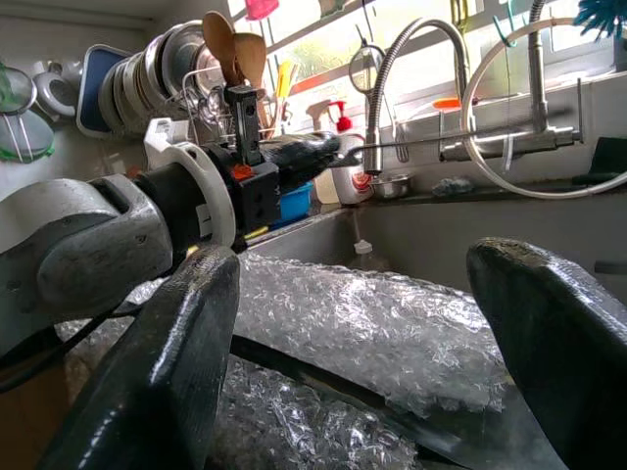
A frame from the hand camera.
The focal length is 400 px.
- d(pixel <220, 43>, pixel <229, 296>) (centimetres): 73.9
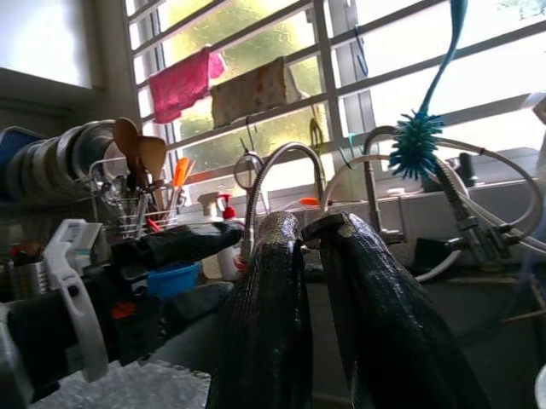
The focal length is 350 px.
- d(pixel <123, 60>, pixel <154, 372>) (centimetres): 102.2
